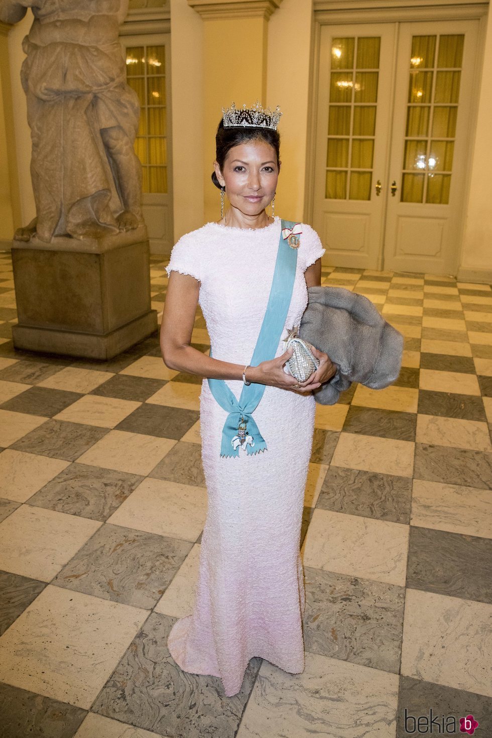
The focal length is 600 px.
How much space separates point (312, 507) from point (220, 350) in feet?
4.65

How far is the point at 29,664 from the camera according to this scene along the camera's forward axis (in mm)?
1843

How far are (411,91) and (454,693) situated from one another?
25.2 feet

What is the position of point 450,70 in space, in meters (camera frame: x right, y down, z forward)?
(2.58, -3.77, 7.54)

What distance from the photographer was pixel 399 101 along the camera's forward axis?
780 cm

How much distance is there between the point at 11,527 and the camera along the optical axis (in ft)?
8.22

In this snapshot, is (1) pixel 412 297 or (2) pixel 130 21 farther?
(2) pixel 130 21

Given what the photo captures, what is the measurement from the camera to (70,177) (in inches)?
171

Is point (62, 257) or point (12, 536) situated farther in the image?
point (62, 257)

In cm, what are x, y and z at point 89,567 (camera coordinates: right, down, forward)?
(-60, 75, 228)

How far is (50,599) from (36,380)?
7.50 feet

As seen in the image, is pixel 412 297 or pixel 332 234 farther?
pixel 332 234

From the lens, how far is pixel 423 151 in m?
7.95

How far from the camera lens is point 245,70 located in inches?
297

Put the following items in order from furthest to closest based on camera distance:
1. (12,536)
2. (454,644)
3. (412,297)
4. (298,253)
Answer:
(412,297)
(12,536)
(454,644)
(298,253)

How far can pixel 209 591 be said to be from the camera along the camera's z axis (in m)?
1.70

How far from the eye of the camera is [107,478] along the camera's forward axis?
114 inches

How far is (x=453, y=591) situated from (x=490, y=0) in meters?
7.15

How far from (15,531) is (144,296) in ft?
9.33

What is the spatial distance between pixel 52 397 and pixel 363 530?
2.25 meters

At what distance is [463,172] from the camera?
7.84m

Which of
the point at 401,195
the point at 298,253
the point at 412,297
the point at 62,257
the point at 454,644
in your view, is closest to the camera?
the point at 298,253

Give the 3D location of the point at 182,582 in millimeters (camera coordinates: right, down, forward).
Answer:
(-232, 787, 2199)
